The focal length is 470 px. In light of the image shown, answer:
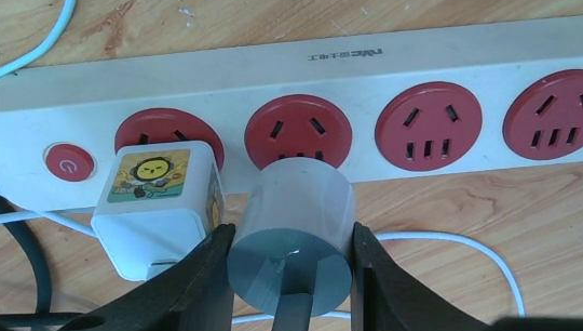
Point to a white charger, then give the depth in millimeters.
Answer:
(159, 200), 132 millimeters

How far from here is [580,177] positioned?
21.5cm

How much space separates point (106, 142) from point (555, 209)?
210 mm

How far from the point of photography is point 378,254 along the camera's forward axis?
0.363ft

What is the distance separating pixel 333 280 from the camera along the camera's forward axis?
12.2 cm

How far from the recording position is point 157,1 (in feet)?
0.518

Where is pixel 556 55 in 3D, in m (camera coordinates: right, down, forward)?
(0.084, -0.035, 0.143)

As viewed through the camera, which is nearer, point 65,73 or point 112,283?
point 65,73

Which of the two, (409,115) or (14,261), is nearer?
(409,115)

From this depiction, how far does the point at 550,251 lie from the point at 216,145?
0.201 metres

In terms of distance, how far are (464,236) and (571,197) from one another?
0.055 metres

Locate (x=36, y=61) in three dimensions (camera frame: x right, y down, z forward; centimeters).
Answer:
(-9.2, -3.8, 17.1)

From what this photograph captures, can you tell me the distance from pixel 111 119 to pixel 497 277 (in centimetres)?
22.6

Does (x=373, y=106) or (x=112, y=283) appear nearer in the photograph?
(x=373, y=106)

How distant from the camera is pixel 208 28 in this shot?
0.541ft

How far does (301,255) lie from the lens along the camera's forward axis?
0.120 meters

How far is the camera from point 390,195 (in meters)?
0.220

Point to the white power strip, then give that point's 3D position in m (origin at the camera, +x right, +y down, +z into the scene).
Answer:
(463, 56), at (0.056, -0.035, 0.148)

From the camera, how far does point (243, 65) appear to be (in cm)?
15.8
